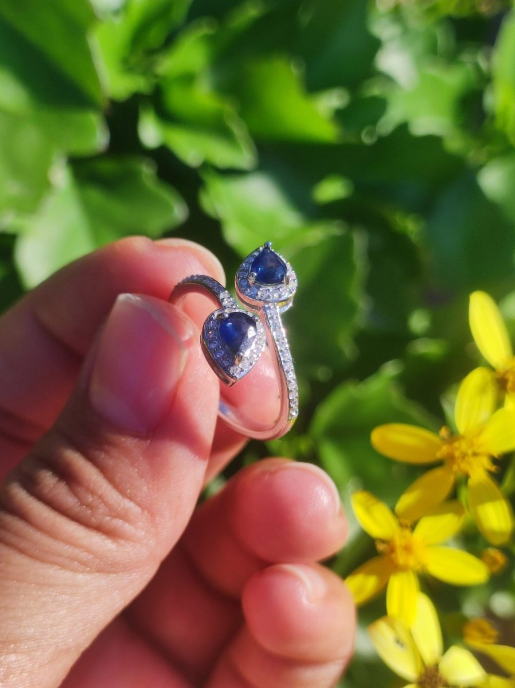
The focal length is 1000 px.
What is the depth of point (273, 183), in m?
0.20
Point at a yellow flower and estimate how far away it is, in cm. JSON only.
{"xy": [410, 554], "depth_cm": 15.5}
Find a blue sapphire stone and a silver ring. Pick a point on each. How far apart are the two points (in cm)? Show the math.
Blue sapphire stone: at (237, 331), depth ~ 13.3 cm
Silver ring: at (250, 332), depth ~ 13.3 cm
Offset in the image plane ~ 0.2 cm
Depth offset = 13.3 - 13.3 = 0.0 cm
Total distance = sqrt(offset in the image plane**2 + depth offset**2) = sqrt(0.2**2 + 0.0**2) = 0.2 cm
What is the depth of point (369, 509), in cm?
15.6
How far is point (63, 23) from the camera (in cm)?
16.9
